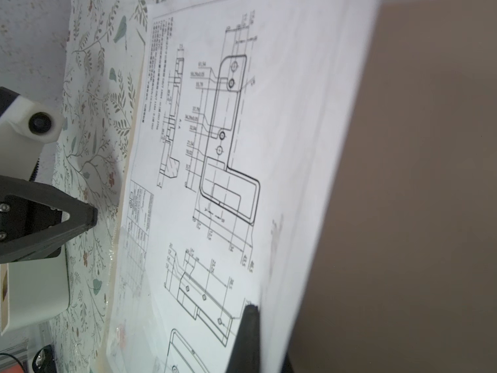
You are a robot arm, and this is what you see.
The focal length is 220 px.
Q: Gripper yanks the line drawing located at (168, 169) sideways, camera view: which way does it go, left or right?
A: right
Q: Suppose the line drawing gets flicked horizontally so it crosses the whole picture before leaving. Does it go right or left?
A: right
